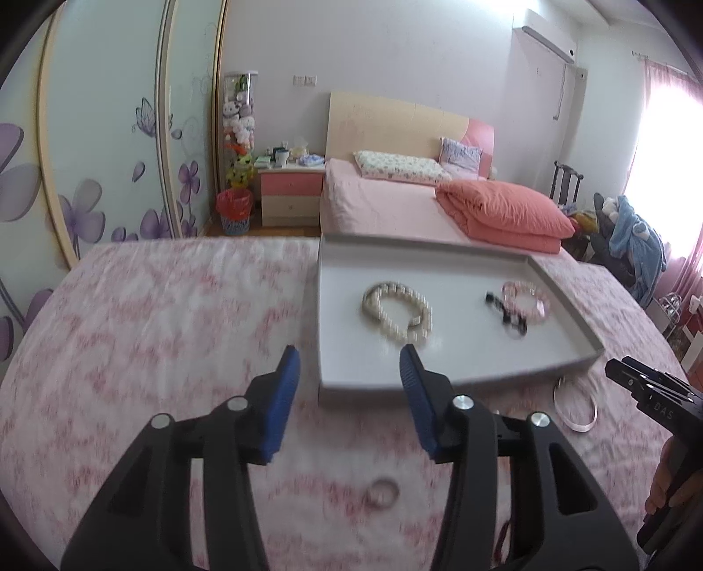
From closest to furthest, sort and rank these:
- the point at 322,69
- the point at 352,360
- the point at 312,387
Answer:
1. the point at 312,387
2. the point at 352,360
3. the point at 322,69

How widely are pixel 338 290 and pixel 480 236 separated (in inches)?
43.93

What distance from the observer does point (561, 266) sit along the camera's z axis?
436mm

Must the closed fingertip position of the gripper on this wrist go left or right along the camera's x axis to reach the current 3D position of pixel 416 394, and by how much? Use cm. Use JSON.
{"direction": "right", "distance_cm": 2.4}

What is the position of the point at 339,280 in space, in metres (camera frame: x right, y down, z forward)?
(-0.012, -0.007, 0.306)

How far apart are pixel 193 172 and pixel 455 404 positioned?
190.0 centimetres

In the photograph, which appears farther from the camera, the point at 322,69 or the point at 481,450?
the point at 322,69

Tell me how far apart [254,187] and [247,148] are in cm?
31.1

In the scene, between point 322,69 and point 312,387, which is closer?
point 312,387

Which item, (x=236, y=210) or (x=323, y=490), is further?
(x=236, y=210)

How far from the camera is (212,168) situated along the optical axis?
1792 millimetres

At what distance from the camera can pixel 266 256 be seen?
330mm

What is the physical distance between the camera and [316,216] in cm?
193.6

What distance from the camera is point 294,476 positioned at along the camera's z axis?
140 millimetres

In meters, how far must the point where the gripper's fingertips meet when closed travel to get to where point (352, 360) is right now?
0.10

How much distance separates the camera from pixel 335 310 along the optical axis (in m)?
0.27

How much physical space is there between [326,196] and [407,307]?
146.8cm

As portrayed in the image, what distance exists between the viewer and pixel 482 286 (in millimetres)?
331

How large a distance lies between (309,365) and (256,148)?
2.14m

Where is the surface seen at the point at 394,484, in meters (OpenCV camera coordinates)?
(0.029, 0.131, 0.142)

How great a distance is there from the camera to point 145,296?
0.798 feet

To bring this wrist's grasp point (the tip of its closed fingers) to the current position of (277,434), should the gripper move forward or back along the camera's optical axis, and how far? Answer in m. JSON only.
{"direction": "back", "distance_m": 0.056}

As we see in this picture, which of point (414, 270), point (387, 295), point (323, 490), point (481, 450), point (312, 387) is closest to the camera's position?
point (481, 450)

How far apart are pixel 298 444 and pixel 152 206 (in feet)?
4.51

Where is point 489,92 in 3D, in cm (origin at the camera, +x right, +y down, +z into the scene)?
(126.0, -175.8, 173.5)

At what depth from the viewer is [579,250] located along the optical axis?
180.1cm

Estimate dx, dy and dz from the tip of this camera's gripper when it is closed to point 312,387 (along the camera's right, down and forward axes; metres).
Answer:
(-0.029, 0.043, 0.067)
